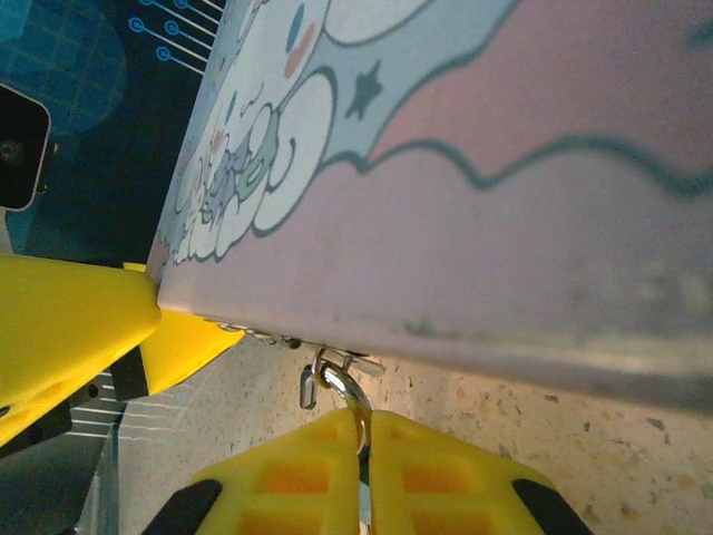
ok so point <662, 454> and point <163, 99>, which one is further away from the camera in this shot Point <163, 99>.
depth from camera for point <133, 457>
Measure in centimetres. 44.5 centimeters.
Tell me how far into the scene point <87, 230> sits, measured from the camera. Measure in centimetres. 57.7 centimeters.
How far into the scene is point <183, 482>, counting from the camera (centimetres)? 28.9 centimeters.
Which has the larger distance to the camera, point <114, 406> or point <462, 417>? Point <114, 406>.
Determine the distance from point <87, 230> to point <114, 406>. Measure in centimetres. 25.5 centimeters.
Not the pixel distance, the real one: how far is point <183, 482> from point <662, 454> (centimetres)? 29.4 centimeters.
